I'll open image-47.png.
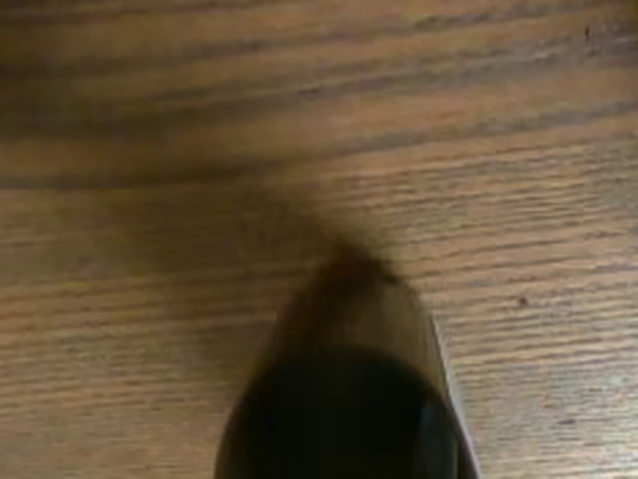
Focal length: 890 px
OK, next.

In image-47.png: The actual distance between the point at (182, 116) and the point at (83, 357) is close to 49 millimeters.
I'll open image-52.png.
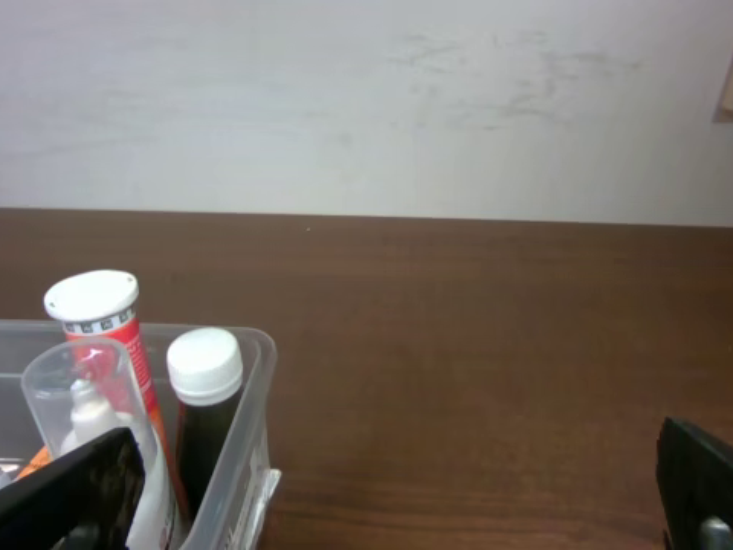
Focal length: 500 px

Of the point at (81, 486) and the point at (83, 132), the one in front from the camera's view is the point at (81, 486).
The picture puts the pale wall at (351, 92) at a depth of 583 millimeters.
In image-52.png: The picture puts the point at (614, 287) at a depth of 476 millimeters.
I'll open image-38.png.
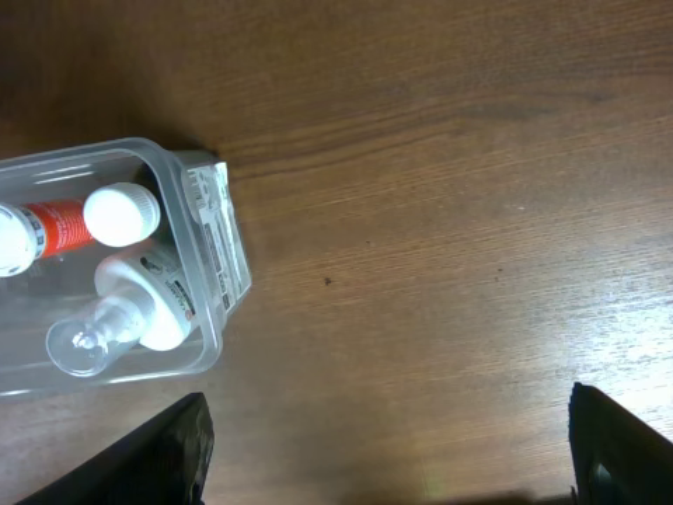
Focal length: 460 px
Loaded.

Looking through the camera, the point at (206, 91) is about 323 millimeters away.
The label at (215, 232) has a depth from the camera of 290 millimeters.
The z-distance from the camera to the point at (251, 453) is 400 millimeters.
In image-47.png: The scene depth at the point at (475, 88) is 157 millimeters.
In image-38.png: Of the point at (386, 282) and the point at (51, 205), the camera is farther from the point at (386, 282).
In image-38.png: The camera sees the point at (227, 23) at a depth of 308 millimeters.
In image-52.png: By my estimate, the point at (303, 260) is 531 millimeters from the camera.
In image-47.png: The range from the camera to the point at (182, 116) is 160 millimeters.
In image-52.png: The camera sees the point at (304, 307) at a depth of 450 millimeters.
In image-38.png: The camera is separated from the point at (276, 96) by 315 millimeters.
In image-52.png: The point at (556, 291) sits 471 millimeters from the camera.
